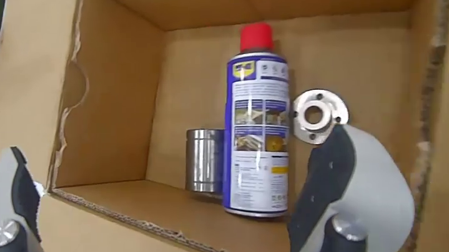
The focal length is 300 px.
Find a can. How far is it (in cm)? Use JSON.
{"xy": [258, 124], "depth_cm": 28.4}
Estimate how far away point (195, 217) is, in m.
0.276
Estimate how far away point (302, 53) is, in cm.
32.3
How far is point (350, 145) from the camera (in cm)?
8.6
